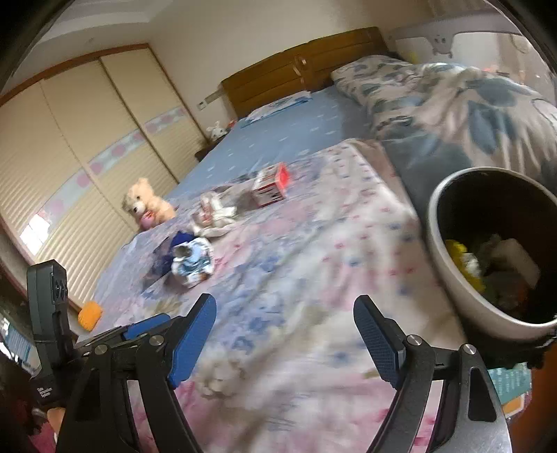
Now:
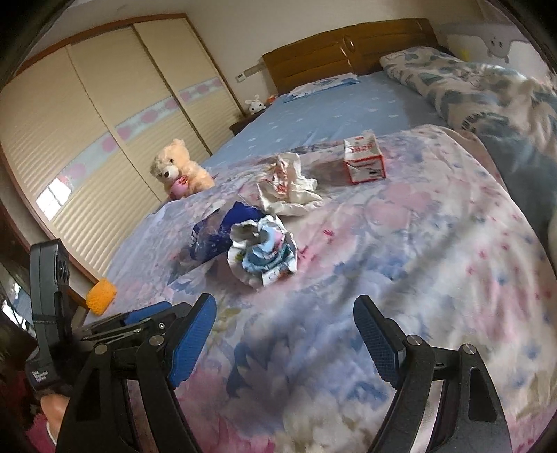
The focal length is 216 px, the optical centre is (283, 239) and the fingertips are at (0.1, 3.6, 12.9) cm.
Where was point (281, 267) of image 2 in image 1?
[200, 270]
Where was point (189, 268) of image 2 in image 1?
[153, 281]
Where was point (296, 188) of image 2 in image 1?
[215, 217]
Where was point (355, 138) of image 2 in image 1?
[269, 168]
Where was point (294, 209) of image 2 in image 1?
[214, 232]
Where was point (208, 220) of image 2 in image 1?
[161, 245]
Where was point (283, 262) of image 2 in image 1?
[202, 267]
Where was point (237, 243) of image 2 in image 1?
[178, 258]
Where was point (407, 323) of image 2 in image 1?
[269, 298]
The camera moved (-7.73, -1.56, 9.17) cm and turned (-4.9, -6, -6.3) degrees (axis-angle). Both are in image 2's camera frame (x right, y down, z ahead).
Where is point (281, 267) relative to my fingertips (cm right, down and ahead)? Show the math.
Same point in image 1: (200, 270)
Lens distortion: too large to triangulate
Depth by eye ≈ 17.5 cm
Right of the camera = (x − centre x) × depth / focal length = (281 − 283) × 17.5 / 216 = -0.2 cm
Down from the camera = (y − centre y) × depth / focal length = (267 − 239) × 17.5 / 216 = 2.3 cm
From the fingertips = (right, down, depth) − fingertips = (-0.2, 2.3, 17.5) − (0.1, 3.6, 12.9) = (-0.3, -1.3, 4.6) cm
Is that point where the fingertips would close? no
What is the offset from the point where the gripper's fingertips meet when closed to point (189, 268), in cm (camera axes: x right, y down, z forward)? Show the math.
Same point in image 1: (153, 281)
Lens distortion: too large to triangulate
Depth by eye ≈ 28.0 cm
Right of the camera ≈ -13.1 cm
Down from the camera ≈ 4.1 cm
From the fingertips = (right, down, depth) − fingertips = (-13.1, 4.1, 28.0) − (0.1, 3.6, 12.9) = (-13.2, 0.5, 15.1) cm
Is that point where the fingertips would close? no
